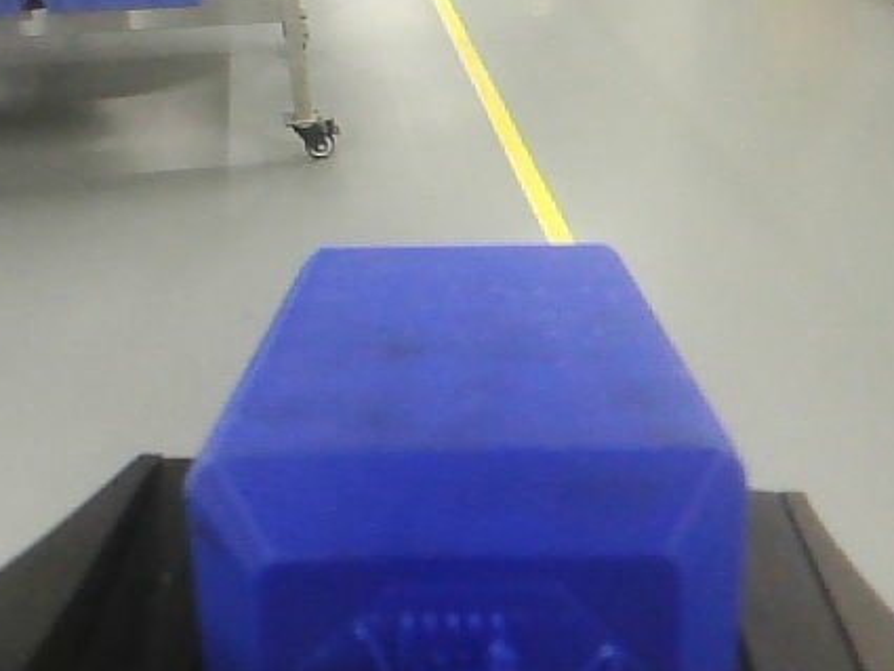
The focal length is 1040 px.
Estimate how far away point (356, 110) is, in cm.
251.8
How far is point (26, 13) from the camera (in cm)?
202.5
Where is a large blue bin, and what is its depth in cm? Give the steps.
Pixel: (468, 480)
Edges: (196, 560), (741, 560)
Apparent span = 741 - 196 = 545 px
Real span ≈ 4.4 cm
Depth = focal length · real span / apparent span = 1040 · 4.4 / 545 = 8.4 cm
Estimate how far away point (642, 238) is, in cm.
203.7
